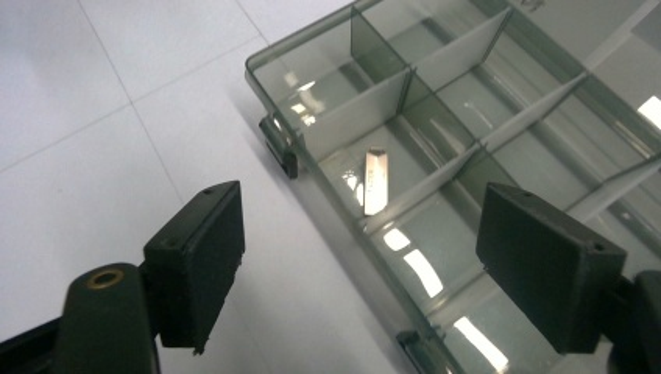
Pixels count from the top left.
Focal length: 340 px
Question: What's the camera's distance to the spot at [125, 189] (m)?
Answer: 0.188 m

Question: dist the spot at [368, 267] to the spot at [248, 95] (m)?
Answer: 0.123 m

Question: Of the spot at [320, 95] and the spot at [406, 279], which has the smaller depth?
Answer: the spot at [406, 279]

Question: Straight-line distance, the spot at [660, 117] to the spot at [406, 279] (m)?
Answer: 0.171 m

